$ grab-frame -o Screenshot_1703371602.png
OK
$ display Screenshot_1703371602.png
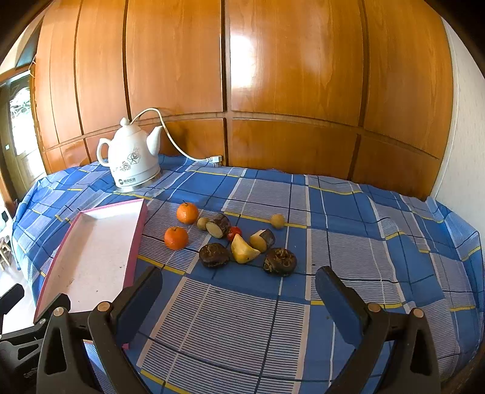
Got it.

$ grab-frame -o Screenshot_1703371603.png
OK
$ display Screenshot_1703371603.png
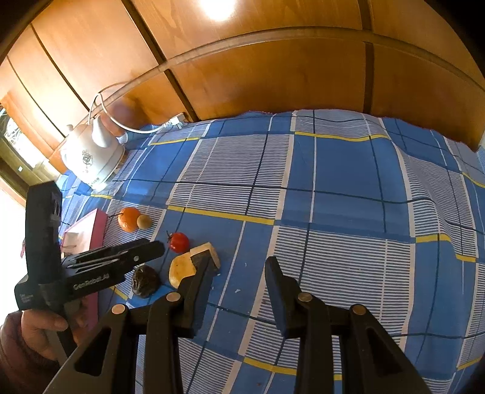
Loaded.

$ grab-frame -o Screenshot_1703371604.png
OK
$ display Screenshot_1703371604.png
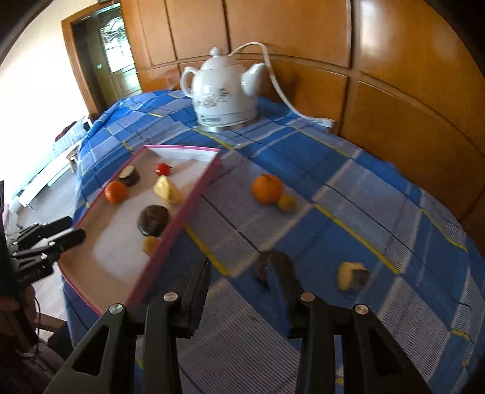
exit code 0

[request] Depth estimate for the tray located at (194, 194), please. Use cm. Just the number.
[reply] 25.4
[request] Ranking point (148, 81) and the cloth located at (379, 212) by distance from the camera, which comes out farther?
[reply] point (148, 81)
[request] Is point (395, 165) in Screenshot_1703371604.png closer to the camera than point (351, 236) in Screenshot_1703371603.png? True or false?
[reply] False
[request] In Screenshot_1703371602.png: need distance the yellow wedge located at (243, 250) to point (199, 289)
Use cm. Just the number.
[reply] 8.2
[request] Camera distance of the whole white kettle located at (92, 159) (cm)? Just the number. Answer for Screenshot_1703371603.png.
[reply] 33.1
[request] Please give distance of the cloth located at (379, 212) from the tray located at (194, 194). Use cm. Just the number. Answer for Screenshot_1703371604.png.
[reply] 28.5
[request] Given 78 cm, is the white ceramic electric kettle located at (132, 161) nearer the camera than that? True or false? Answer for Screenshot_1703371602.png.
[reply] True
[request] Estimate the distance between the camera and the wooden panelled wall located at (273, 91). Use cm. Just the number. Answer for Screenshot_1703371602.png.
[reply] 41.3
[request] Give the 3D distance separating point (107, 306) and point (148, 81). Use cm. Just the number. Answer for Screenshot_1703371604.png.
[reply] 139.2
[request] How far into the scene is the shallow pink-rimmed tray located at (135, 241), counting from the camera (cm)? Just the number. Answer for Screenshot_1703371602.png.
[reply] 27.8
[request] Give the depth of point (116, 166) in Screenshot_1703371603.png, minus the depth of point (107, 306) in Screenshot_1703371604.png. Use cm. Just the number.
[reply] 21.9
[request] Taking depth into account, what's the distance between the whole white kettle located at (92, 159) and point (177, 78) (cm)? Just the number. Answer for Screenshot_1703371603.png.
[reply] 27.4
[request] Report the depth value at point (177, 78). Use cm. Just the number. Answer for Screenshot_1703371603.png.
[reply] 31.1
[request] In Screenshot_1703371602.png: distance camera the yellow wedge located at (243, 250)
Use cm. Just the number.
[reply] 26.1
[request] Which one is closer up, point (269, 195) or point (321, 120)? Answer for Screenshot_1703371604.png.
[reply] point (269, 195)
